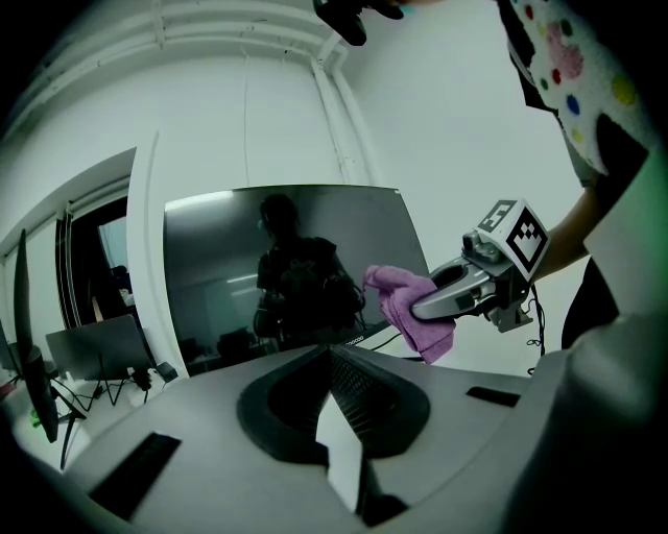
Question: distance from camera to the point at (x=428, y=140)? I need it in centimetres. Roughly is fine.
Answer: roughly 67 centimetres

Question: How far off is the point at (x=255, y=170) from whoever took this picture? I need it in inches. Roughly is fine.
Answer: roughly 25 inches

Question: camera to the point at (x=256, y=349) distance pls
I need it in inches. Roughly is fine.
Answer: roughly 9 inches

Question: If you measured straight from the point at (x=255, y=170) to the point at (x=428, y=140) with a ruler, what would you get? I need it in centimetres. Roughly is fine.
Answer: roughly 95 centimetres

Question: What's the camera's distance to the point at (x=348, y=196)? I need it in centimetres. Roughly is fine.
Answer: roughly 38 centimetres

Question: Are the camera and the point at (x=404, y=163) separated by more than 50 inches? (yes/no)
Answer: no

